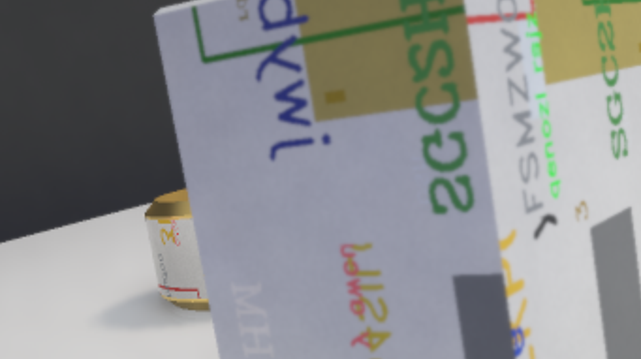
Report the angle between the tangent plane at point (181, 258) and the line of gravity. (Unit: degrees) Approximately 0 degrees
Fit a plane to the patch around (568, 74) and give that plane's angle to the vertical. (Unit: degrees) Approximately 0 degrees
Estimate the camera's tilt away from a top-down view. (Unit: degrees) Approximately 85 degrees
